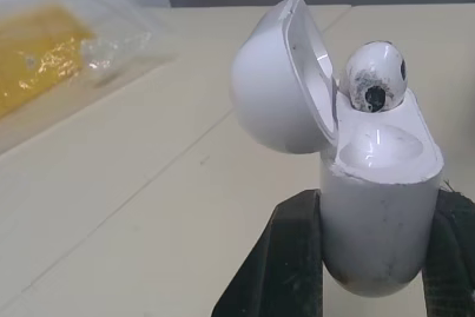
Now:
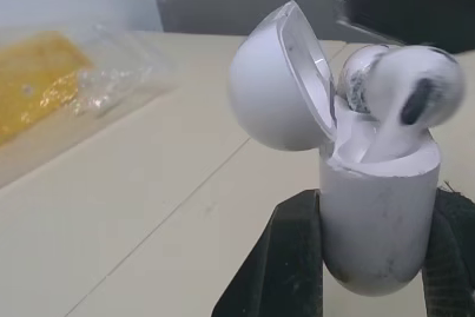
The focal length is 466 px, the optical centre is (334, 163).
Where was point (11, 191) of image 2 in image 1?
[8, 155]
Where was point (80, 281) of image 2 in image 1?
[70, 238]
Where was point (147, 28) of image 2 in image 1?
[154, 4]
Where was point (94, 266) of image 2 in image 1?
[85, 225]
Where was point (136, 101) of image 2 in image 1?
[135, 70]
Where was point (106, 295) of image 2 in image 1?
[95, 251]
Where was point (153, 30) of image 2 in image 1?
[161, 6]
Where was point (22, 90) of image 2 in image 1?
[21, 57]
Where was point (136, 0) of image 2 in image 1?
out of view
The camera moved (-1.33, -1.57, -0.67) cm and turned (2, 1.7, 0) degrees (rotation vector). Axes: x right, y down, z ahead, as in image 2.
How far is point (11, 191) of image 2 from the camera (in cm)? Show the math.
Same point in image 1: (8, 155)
Lens distortion: too large to triangulate
Depth by eye ≈ 35.3 cm
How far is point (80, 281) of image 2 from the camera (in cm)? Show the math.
Same point in image 1: (70, 238)
Lens distortion: small
Without the rotation = (70, 238) rotated by (-2, -1.7, 0) degrees = (50, 256)
Disparity in x = 50 - 80 = -30 px
Pixels from centre = 50 - 334 = -284 px
Depth = (focal length · move right - pixels from centre · move ahead) / disparity = (466 · (-1.33) - (-284) · (-0.67)) / (-30) = (-619.78 - 190.28) / (-30) = -810.06 / (-30) = 27.0 cm
